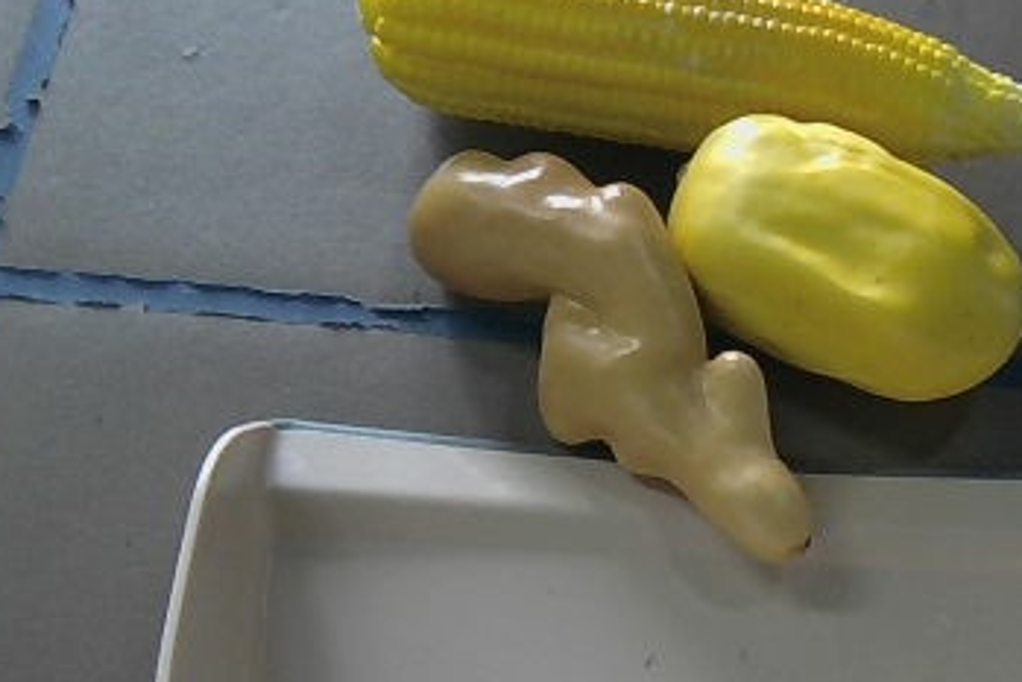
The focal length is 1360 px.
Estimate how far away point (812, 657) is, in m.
0.322
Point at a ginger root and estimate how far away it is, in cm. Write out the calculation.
Location: (508, 232)
Endpoints: (474, 152), (787, 561)
Apparent size = sqrt((787 - 474)^2 + (561 - 152)^2) = 515 px
Physical size: about 13.0 cm
Distance = focal length * physical size / apparent size = 1360 * 13.0 / 515 = 34.3 cm
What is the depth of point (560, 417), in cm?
33.0
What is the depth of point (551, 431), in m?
0.337
